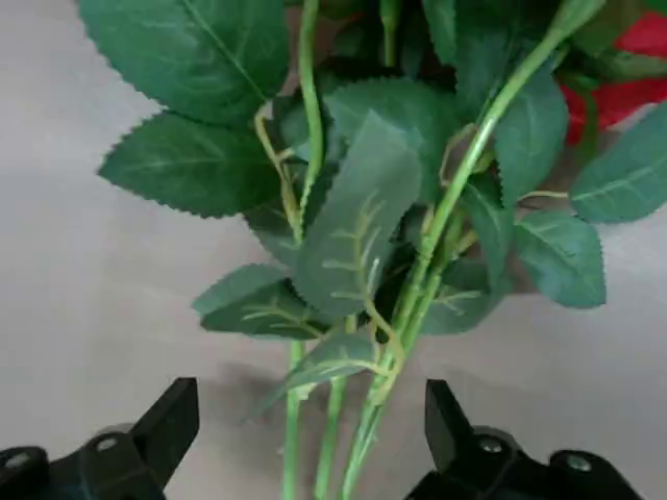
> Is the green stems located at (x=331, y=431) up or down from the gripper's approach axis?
down
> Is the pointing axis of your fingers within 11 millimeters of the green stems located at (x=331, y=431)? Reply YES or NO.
NO
